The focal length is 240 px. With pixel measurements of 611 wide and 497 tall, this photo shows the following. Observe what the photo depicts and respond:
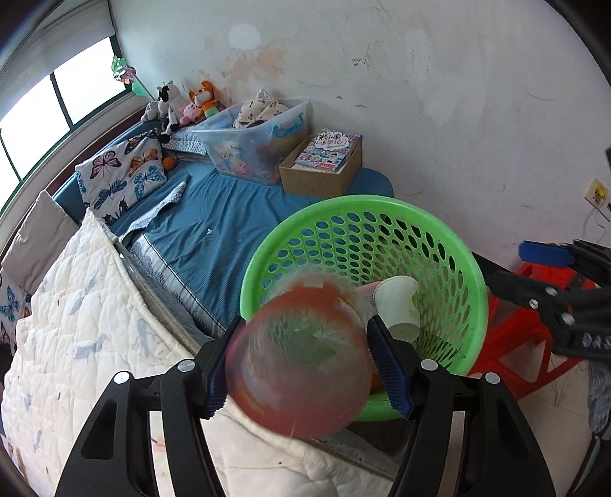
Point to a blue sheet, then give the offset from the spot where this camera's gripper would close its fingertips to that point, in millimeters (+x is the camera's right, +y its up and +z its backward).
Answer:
[229, 214], offset (-259, 191, -643)

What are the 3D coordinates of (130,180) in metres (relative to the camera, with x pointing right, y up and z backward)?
(-0.996, 0.454, -1.016)

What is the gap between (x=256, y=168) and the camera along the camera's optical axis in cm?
80.8

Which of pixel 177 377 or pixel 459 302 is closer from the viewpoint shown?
pixel 177 377

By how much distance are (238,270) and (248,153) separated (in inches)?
16.76

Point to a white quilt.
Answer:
[76, 306]

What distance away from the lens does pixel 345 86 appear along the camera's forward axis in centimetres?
64.0

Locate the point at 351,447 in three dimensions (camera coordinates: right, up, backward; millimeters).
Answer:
(36, -145, -137)

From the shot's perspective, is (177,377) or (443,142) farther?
(443,142)

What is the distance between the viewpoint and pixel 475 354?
0.541ft

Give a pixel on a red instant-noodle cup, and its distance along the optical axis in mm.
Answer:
(302, 367), 86 mm

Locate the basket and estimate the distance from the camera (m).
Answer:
[382, 203], 0.304 m

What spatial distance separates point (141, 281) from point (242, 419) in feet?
0.72

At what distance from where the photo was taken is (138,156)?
1.05 metres

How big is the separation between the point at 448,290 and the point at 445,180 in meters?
0.60

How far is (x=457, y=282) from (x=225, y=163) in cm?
93.7

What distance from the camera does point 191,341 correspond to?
0.637 ft

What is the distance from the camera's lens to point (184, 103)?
1.04 metres

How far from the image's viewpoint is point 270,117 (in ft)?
2.37

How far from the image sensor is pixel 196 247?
2.350 feet

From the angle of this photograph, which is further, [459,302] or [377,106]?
[377,106]
